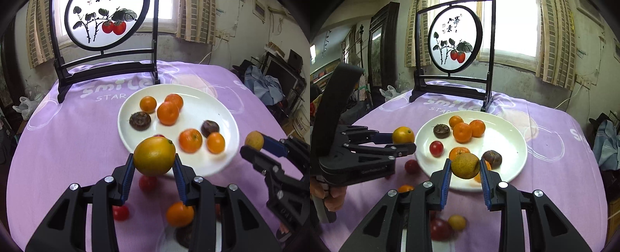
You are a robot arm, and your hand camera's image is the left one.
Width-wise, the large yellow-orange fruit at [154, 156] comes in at 3.7 cm.
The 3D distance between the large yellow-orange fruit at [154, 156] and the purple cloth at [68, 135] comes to 23.3 cm.
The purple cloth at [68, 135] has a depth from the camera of 22.1 cm.
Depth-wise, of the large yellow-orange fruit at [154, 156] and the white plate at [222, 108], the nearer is the large yellow-orange fruit.
